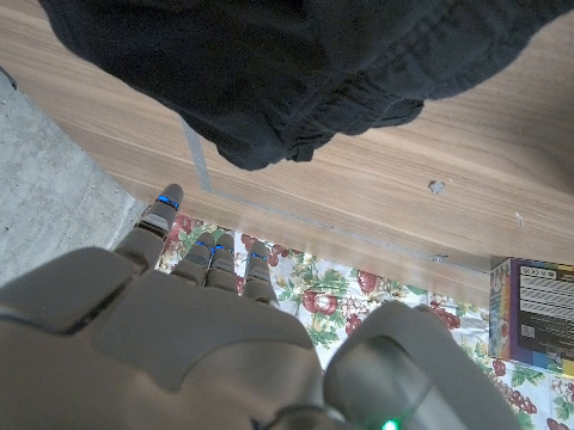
From where the picture was taken, the spot at pixel (347,145) is about two hundred fifty-two millimetres away.
The distance of the spot at pixel (20,155) from the spot at pixel (483,214) is about five hundred seventy-four millimetres.
The Euclidean distance from the spot at pixel (415,222) to the spot at pixel (347,145) measures one hundred seventy-nine millimetres.
From the viewpoint of this photo, the spot at pixel (299,308) is six hundred sixty-one millimetres away.
Measured from the camera, the spot at pixel (415,222) is three hundred seventy-one millimetres away.
Of the spot at pixel (483,214) and the spot at pixel (356,213), the shallower in depth is the spot at pixel (483,214).
